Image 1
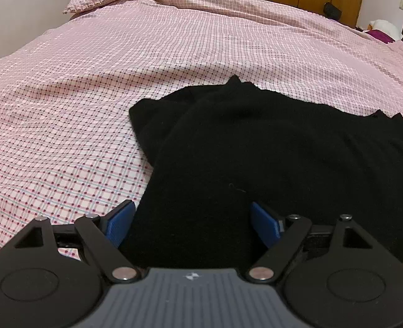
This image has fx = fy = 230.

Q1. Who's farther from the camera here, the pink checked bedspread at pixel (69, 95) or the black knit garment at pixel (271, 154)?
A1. pink checked bedspread

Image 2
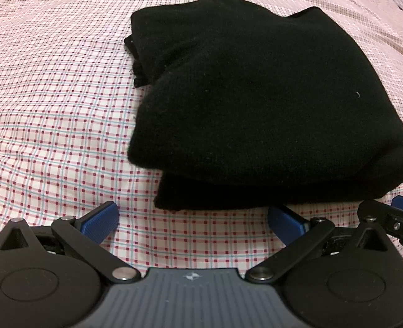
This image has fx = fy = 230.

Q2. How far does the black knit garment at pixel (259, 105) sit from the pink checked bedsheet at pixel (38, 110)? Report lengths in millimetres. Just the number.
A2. 161

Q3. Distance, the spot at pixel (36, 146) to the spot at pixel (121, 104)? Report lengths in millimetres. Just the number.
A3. 72

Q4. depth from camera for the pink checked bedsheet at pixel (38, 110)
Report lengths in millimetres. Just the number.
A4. 145

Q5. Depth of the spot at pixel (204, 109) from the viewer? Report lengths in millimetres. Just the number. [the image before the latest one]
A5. 201

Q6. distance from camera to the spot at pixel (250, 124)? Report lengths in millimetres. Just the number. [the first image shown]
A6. 207

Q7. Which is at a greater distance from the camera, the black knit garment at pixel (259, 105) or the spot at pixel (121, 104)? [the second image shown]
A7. spot at pixel (121, 104)

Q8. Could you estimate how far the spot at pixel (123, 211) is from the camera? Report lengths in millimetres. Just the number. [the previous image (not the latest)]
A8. 120

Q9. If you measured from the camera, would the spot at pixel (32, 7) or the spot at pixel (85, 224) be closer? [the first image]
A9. spot at pixel (85, 224)

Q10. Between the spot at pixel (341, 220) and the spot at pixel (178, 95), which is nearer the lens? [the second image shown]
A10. spot at pixel (178, 95)

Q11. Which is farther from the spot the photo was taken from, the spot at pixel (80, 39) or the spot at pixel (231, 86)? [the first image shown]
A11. spot at pixel (80, 39)

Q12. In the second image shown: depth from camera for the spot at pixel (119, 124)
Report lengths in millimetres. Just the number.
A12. 149

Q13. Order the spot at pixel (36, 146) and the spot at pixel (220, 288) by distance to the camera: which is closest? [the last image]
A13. spot at pixel (220, 288)

